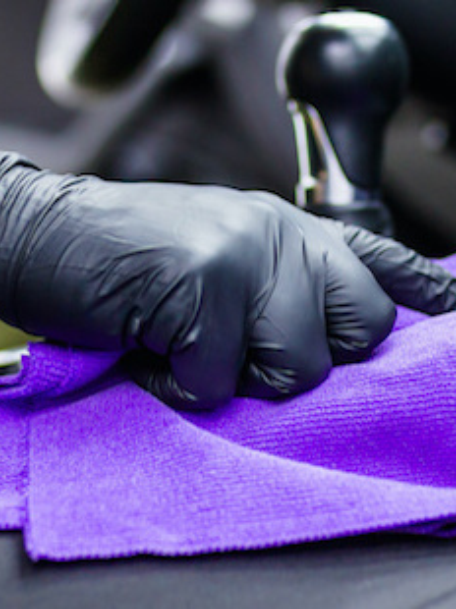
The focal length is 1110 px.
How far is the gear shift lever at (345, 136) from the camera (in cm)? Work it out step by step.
Endpoints: (353, 9), (330, 218)
True size ≈ 12.4 cm
Size in pixels = √((353 - 330)² + (218 - 9)²) = 210 px
Distance = focal length · true size / size in pixels = 1110 · 12.4 / 210 = 65.5 cm
